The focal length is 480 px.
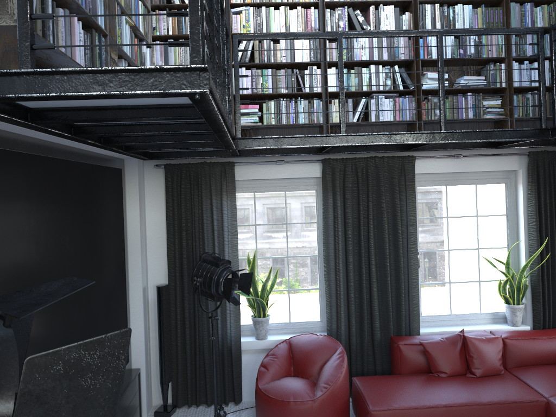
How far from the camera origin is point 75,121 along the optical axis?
225 cm

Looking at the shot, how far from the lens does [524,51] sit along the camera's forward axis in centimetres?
468

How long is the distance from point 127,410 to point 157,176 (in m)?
2.12

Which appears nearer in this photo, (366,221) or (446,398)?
(446,398)

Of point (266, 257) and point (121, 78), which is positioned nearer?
point (121, 78)

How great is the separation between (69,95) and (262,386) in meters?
3.29

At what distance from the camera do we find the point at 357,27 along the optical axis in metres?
4.61

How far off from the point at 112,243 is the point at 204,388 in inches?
70.0

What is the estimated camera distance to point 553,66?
3.93 meters

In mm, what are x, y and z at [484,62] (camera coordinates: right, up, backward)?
(2051, 1259, -4788)

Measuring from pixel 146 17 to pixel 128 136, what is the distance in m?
1.11

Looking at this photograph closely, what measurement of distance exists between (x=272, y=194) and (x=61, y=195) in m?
2.36

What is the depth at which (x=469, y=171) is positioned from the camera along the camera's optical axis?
16.1ft

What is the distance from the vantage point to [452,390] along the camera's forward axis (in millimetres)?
3989

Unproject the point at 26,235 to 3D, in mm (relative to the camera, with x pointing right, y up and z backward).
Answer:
(-1323, -246, -2529)

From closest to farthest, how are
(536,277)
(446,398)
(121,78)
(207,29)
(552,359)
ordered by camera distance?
(121,78)
(207,29)
(446,398)
(552,359)
(536,277)

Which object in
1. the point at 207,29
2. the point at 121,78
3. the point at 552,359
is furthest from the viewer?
the point at 552,359

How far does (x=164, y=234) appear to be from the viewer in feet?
15.7

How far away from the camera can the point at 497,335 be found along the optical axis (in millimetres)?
4655

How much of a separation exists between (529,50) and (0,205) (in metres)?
4.68

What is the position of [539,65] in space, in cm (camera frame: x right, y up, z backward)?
(218, 102, -400)

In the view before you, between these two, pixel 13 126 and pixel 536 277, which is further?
pixel 536 277

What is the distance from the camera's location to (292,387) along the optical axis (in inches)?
158
